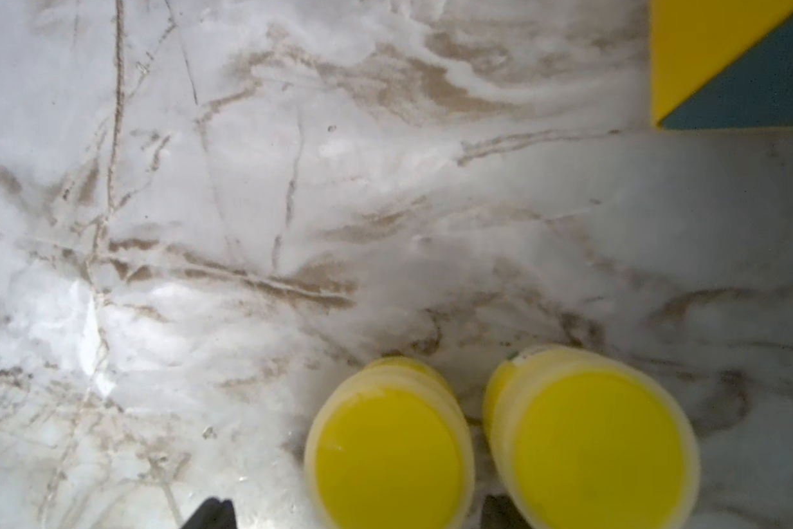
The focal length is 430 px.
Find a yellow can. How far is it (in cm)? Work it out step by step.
Position in the image: (592, 442)
Edge pixels: (508, 491), (679, 406)
Size in pixels = √((679 - 508)² + (491 - 406)²) = 191 px
True size ≈ 3.4 cm
Depth = focal length · true size / size in pixels = 430 · 3.4 / 191 = 7.7 cm
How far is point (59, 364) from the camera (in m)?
0.14
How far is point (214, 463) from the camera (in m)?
0.12
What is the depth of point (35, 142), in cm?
14.2
